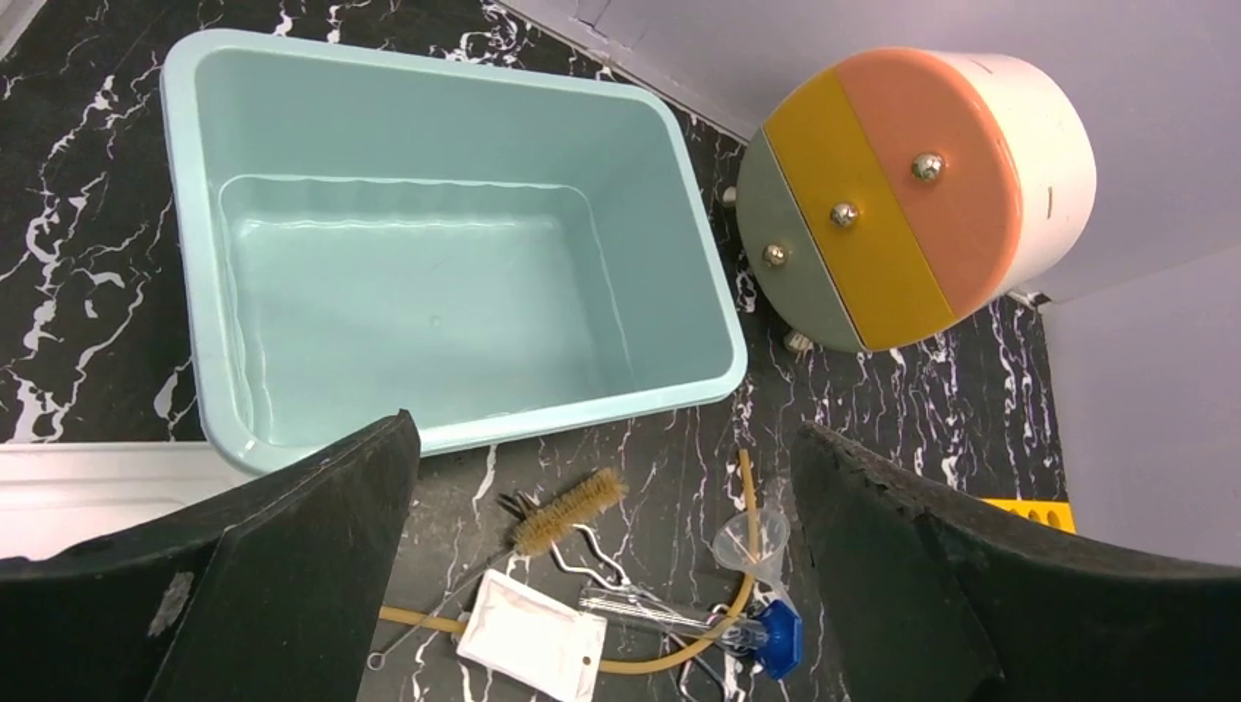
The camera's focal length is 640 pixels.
### Does the teal bin measure less than 50 cm from side to side? Yes or no?
Yes

### Estimate depth: the teal bin. I need it in cm.
About 47.2 cm

